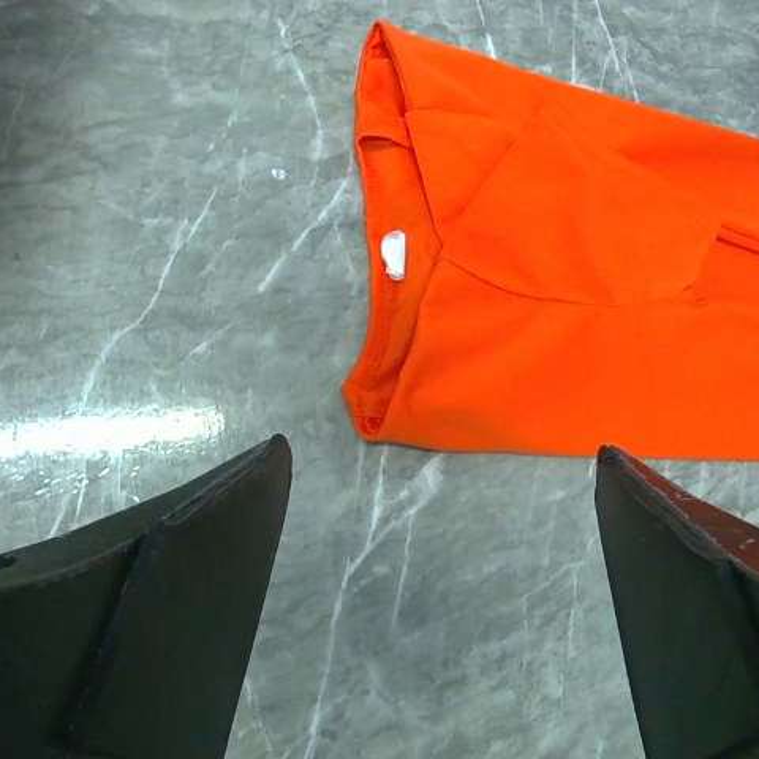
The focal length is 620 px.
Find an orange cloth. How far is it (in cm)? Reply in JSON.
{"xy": [623, 280], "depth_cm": 38.7}
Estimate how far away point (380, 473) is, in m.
0.324
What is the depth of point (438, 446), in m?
0.326
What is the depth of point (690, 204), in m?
0.402
